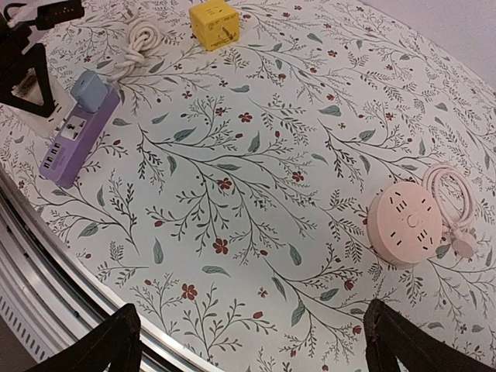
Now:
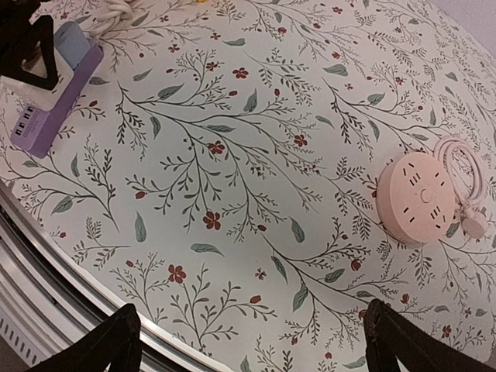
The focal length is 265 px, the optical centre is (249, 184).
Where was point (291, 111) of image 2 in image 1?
[289, 150]
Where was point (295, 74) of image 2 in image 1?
[293, 116]
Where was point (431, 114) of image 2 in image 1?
[420, 145]
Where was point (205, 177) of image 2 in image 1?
[215, 209]
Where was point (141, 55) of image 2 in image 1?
[158, 100]
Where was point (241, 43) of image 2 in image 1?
[246, 90]
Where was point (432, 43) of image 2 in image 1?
[423, 77]
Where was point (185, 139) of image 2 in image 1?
[198, 176]
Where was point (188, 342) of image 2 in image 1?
[197, 352]
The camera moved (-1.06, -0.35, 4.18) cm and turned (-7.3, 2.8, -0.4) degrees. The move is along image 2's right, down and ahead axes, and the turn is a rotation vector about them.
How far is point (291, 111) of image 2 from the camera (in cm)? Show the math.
Same point in image 1: (289, 150)
Lens distortion: small
Corrected for the turn = (289, 150) rotated by (7.3, -2.8, 0.4) degrees = (277, 115)
Disparity in x = 277 - 291 = -14 px
Pixels from centre = 277 - 249 = 28 px
Depth = (focal length · move right - pixels from centre · move ahead) / disparity = (265 · (-1.06) - 28 · 4.18) / (-14) = (-280.9 - 117.04) / (-14) = -397.94 / (-14) = 28.4 cm
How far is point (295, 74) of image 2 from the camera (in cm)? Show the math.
Same point in image 1: (293, 116)
Lens distortion: too large to triangulate
Estimated depth ≈ 29.3 cm
